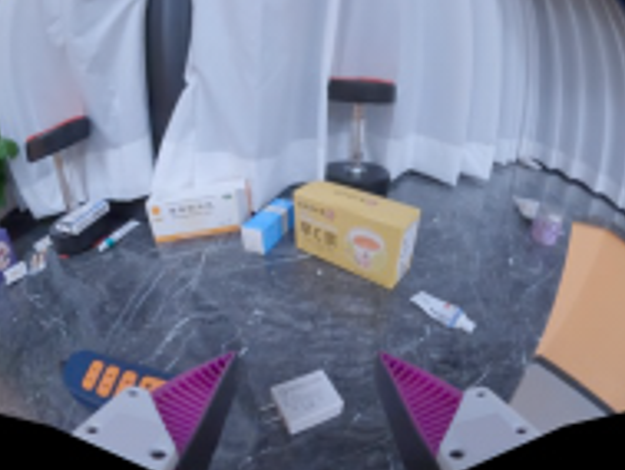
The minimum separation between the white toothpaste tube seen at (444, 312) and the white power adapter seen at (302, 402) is 17 cm.
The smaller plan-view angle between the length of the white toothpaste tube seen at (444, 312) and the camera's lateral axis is 52°.
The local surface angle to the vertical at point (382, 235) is 3°.
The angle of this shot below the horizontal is 31°.
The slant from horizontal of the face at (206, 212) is 84°.
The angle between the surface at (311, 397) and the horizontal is 1°.
